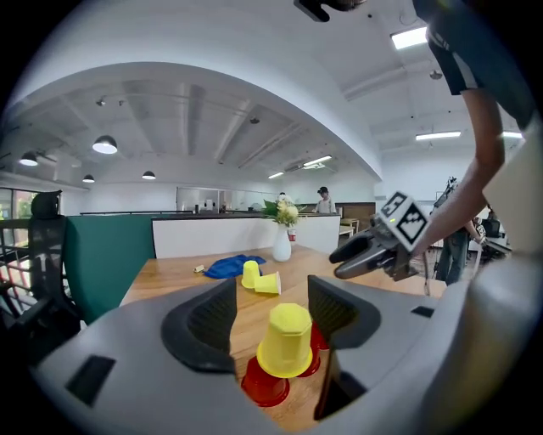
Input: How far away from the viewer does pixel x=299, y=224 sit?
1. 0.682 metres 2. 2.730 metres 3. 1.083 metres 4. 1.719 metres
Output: 3. 1.083 metres
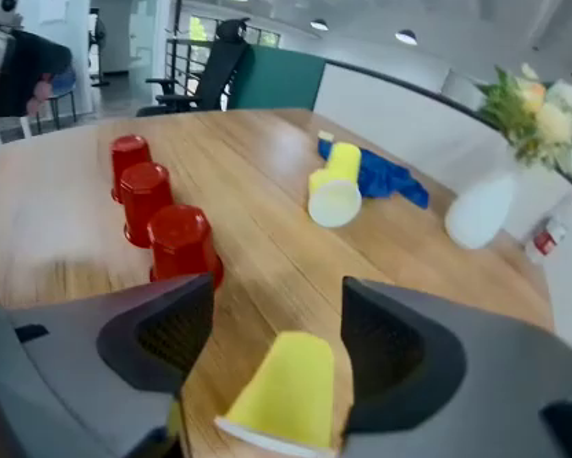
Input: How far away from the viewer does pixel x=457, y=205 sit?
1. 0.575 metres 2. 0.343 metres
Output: 2. 0.343 metres
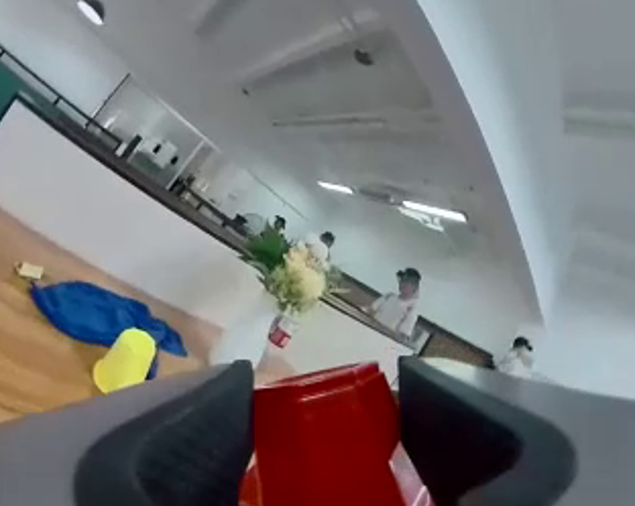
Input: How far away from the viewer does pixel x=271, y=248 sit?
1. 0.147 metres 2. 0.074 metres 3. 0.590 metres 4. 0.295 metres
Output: 3. 0.590 metres
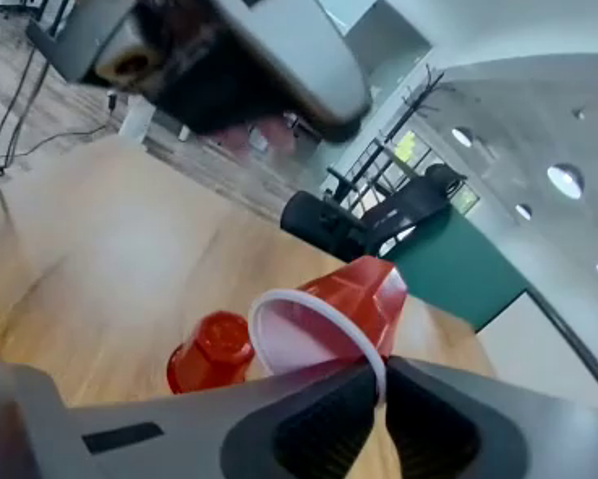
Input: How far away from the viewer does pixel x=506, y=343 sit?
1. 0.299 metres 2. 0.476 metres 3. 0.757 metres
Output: 2. 0.476 metres
